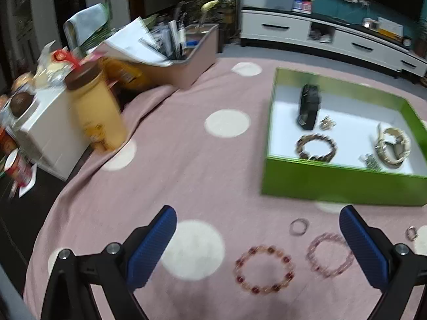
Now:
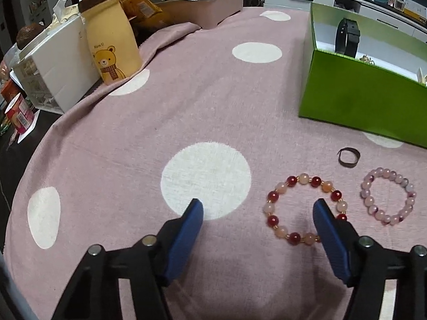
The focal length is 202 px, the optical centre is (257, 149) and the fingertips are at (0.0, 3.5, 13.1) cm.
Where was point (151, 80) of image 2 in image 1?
[137, 155]
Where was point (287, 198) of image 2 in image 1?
[250, 262]
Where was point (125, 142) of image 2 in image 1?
[124, 216]
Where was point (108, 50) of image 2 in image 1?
[96, 128]
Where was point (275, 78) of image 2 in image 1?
[243, 153]
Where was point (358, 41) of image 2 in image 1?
[318, 108]
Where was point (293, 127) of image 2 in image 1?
[255, 204]
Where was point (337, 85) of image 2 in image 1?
[288, 177]
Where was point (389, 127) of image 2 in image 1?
[337, 197]
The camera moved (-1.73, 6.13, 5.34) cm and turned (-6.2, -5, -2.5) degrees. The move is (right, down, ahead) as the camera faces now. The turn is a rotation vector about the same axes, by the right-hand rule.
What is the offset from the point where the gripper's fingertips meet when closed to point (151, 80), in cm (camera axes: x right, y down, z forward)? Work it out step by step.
Match in image 1: (137, 155)
Lens distortion: too large to triangulate
Depth by eye ≈ 22.5 cm
Right of the camera ≈ -13.7 cm
Down from the camera ≈ -8.9 cm
Offset = (right, down, depth) − fingertips = (-13.7, -8.9, 22.5) − (0.0, 3.5, 13.1) = (-13.7, -12.4, 9.4) cm
Would the fingertips close on that exact spot? no
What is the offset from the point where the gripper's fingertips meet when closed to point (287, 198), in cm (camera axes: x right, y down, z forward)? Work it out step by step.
Match in image 1: (250, 262)
Lens distortion: too large to triangulate
Depth by eye ≈ 14.5 cm
Right of the camera = (x − centre x) × depth ÷ focal length = (287 − 257) × 14.5 ÷ 202 = 2.2 cm
Down from the camera = (y − centre y) × depth ÷ focal length = (198 − 149) × 14.5 ÷ 202 = 3.5 cm
Offset = (right, down, depth) − fingertips = (2.2, 3.5, 14.5) − (0.0, 3.5, 13.1) = (2.2, 0.0, 1.4) cm
Would the fingertips close on that exact spot? maybe
